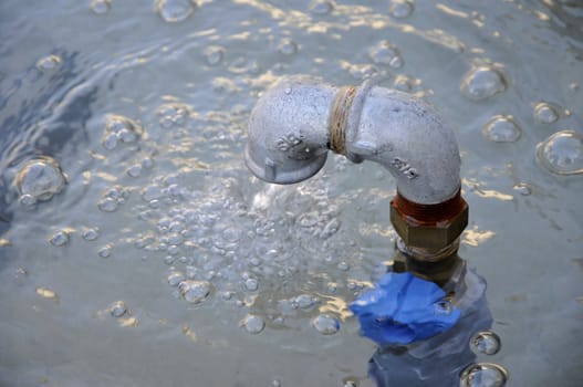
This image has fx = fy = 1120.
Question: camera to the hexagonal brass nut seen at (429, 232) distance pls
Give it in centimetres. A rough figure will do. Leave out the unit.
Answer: 48

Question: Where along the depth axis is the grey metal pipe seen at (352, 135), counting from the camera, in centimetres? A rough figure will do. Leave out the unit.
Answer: 44

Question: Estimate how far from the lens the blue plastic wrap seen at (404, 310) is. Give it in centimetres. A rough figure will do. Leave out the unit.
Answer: 49

